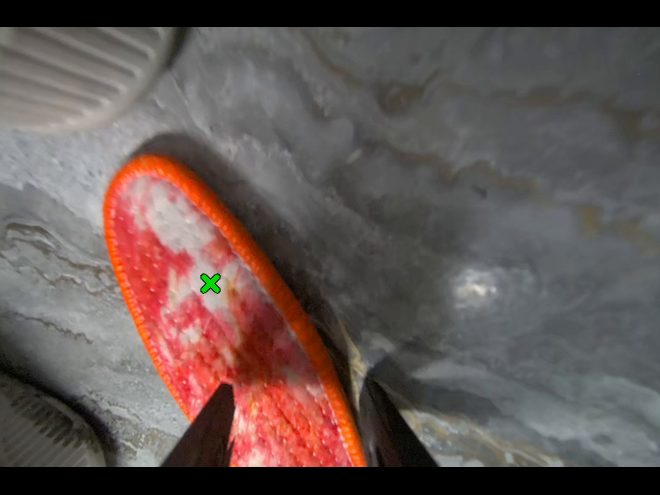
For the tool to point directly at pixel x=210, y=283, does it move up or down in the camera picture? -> Shift up, then it points at pixel x=210, y=283.
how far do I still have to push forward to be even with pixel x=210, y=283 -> 0.5 inches.
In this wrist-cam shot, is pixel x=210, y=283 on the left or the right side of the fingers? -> For pixel x=210, y=283, it's left.
